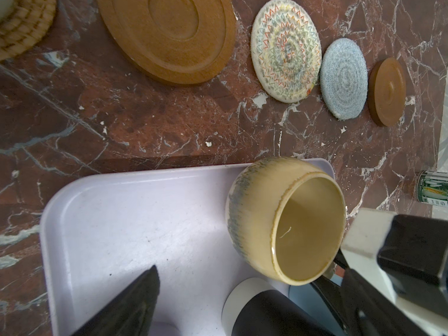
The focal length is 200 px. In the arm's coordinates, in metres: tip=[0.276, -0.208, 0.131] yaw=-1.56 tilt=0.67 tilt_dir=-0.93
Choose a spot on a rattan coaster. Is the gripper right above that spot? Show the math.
Rattan coaster: pixel (13, 40)
Going straight down, the gripper lands at: (185, 213)
Gap right in the image ≈ -0.103 m
Gap up in the image ≈ 0.123 m
Image right, in the arm's axes = (cos(yaw), sin(yaw)) = (cos(-1.56), sin(-1.56)) = (0.011, -1.000)
Image up, in the arm's axes = (-sin(yaw), cos(yaw)) = (1.000, 0.011)
Move = gap right × image right + gap up × image up = -0.103 × (0.011, -1.000) + 0.123 × (1.000, 0.011) = (0.122, 0.104) m
Goal = tip + move = (0.276, -0.208) + (0.122, 0.104) = (0.398, -0.104) m
Length of the move = √(0.122² + 0.104²) = 0.160 m
Lined up (within 0.02 m)? 0.160 ≥ 0.02, so no
